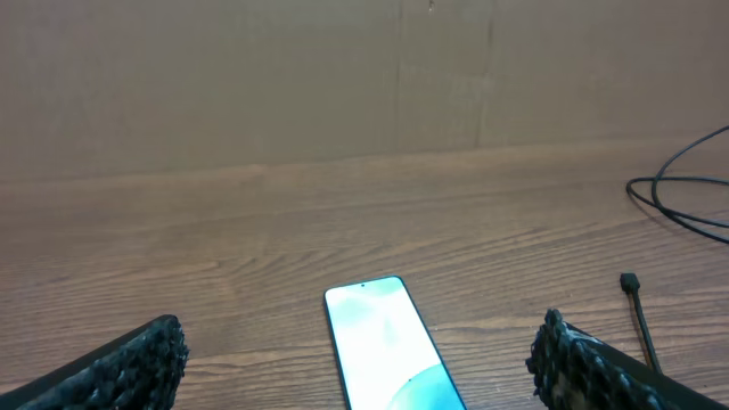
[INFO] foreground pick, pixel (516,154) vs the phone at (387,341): The phone at (387,341)
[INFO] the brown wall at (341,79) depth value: 57.5 centimetres
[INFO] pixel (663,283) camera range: 35.2 centimetres
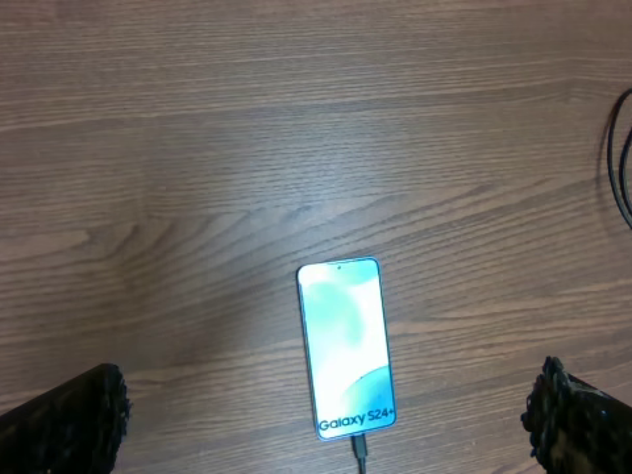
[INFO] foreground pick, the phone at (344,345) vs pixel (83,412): Pixel (83,412)
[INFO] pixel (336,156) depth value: 39.9 centimetres
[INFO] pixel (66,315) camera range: 35.9 centimetres
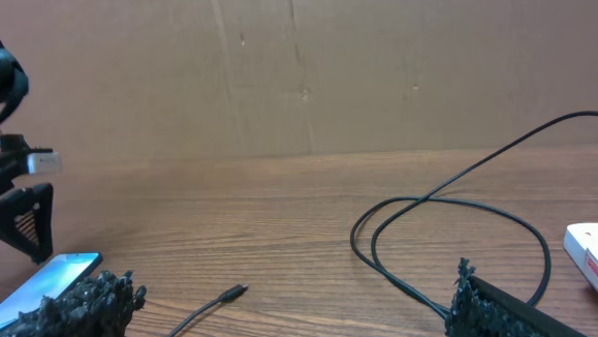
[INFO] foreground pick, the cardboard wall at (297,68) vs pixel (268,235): Pixel (268,235)
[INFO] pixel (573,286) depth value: 29.9 centimetres
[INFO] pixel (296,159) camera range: 65.1 centimetres
